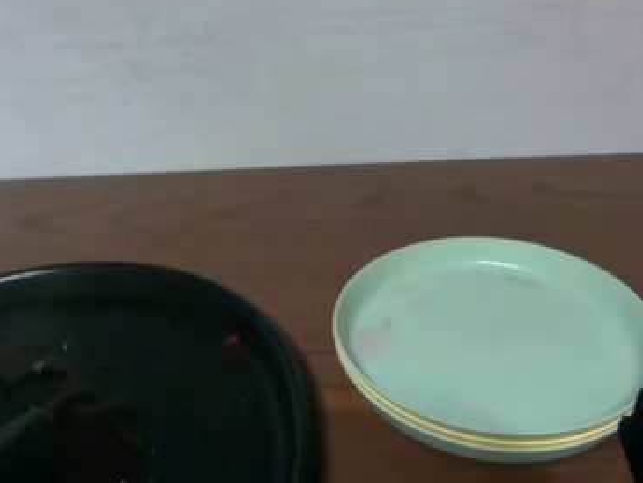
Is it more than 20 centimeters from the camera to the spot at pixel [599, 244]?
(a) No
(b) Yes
(b) Yes
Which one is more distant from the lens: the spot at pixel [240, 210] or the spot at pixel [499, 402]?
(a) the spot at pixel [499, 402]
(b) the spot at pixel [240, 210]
(b) the spot at pixel [240, 210]
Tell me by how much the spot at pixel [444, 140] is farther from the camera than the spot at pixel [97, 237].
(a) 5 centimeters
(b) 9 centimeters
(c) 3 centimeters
(b) 9 centimeters
